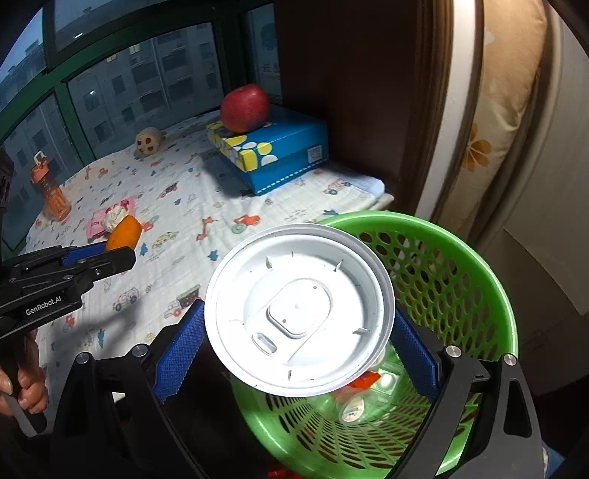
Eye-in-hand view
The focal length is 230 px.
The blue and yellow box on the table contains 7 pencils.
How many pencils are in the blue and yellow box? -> The blue and yellow box contains 7 pencils.
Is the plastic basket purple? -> No, the plastic basket is green.
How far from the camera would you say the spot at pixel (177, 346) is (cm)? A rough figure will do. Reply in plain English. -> The estimated depth of the spot at pixel (177, 346) from the camera is 8 centimeters.
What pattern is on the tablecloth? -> The tablecloth has small colorful vehicles printed on a white background.
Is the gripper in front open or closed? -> The gripper is open, with its jaws spread around the white lid.
